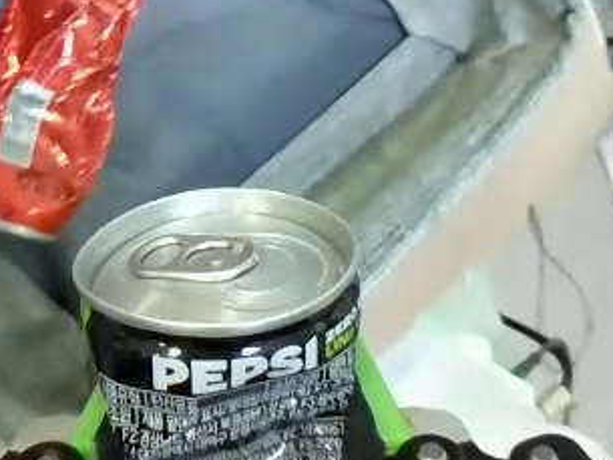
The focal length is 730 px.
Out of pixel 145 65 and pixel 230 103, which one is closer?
pixel 145 65

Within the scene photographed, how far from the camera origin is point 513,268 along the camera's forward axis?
1648 mm

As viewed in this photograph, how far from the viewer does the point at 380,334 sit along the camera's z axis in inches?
15.02

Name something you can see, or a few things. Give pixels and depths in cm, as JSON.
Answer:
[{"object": "red can", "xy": [45, 53], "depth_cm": 22.1}]

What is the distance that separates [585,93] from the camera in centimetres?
42.9

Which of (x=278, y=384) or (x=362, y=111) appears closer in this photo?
(x=278, y=384)

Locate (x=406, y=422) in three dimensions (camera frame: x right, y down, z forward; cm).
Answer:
(1.8, 3.3, 12.1)

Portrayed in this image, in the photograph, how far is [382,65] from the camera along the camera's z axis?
335mm

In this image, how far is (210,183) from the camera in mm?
305

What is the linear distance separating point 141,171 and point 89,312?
0.178 meters

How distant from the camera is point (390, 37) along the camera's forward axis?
33.6 centimetres

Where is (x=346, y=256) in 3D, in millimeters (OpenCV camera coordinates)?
(7, 5, 126)

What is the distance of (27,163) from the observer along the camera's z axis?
224mm

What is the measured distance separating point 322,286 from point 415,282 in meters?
0.273

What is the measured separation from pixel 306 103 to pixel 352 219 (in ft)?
0.203

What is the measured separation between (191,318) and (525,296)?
1.670 meters

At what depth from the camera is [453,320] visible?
22.98 inches

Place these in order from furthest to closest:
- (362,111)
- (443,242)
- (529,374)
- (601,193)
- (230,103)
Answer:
(601,193), (529,374), (443,242), (362,111), (230,103)
